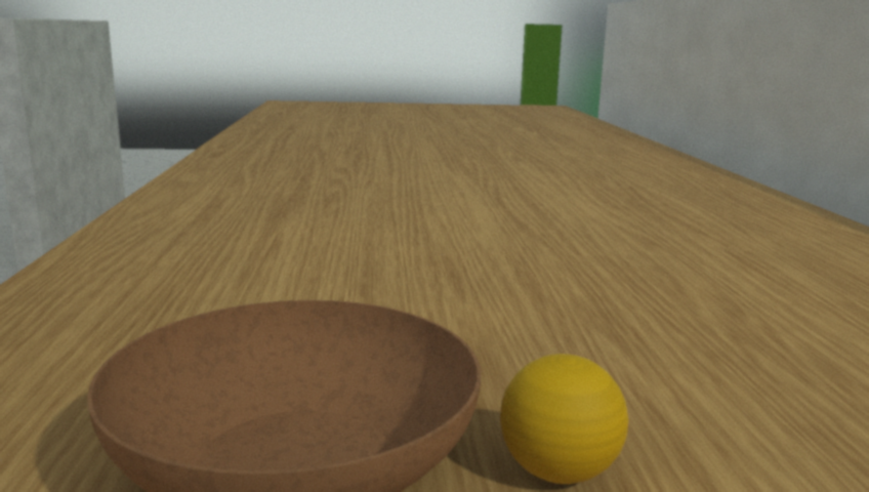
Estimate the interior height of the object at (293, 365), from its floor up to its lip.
around 3.5 cm
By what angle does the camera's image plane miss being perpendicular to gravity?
around 74°
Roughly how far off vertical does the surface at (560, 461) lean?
around 12°
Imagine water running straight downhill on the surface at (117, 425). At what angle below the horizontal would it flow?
around 55°
